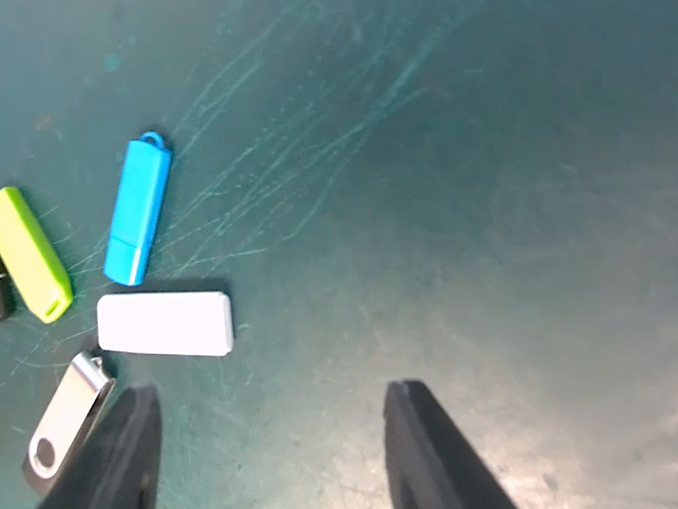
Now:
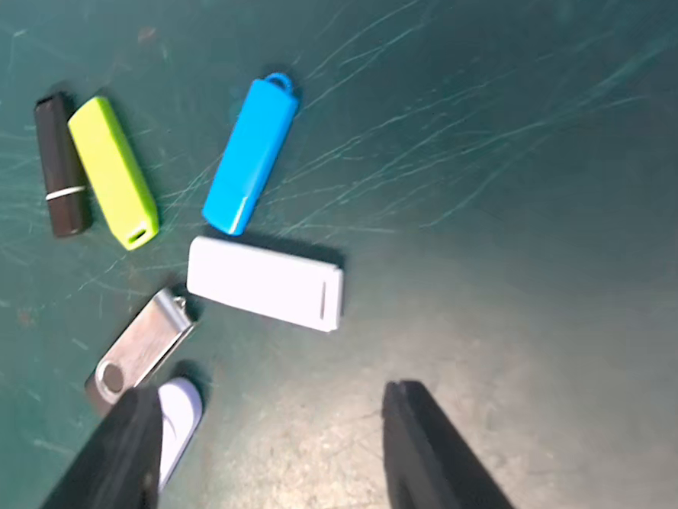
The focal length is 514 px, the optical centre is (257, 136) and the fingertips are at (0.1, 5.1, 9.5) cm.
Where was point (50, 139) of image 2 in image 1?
out of view
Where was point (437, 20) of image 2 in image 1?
[266, 61]
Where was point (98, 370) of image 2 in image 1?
[31, 448]
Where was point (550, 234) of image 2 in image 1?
[382, 222]
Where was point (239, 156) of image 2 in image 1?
[128, 212]
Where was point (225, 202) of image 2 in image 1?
[122, 257]
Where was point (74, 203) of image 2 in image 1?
out of view
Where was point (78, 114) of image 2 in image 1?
out of view
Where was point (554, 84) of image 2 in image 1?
[361, 93]
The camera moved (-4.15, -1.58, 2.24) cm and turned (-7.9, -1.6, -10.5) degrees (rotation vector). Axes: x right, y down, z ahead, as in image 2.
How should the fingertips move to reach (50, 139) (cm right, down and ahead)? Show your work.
Match in image 1: out of view, so can't triangulate
Depth by eye ≈ 22.2 cm
Right of the camera = (x − centre x) × depth ÷ focal length = (50 − 257) × 22.2 ÷ 514 = -8.9 cm
Down from the camera = (y − centre y) × depth ÷ focal length = (139 − 136) × 22.2 ÷ 514 = 0.1 cm
From the fingertips = (right, down, depth) − fingertips = (-8.9, 0.1, 22.2) − (0.1, 5.1, 9.5) = (-9.0, -5.0, 12.7) cm
Is that point where the fingertips would close? no
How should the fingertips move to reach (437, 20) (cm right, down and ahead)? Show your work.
Match in image 1: (266, 61)
Lens distortion: small
With the camera's turn undone = (266, 61) rotated by (7.9, 1.6, 10.5) degrees = (301, -9)
Disparity in x = 301 − 437 = -136 px
Pixels from centre = 301 − 257 = 44 px
Depth = (focal length × move right − pixels from centre × move ahead) ÷ disparity = (514 × (-4.15) − 44 × 2.24) ÷ (-136) = (-2133.1 − 98.56) ÷ (-136) = -2231.66 ÷ (-136) = 16.4 cm
Right of the camera ≈ 5.7 cm
Down from the camera ≈ -3.4 cm
From the fingertips = (right, down, depth) − fingertips = (5.7, -3.4, 16.4) − (0.1, 5.1, 9.5) = (5.6, -8.5, 6.9) cm
Is that point where the fingertips would close? no
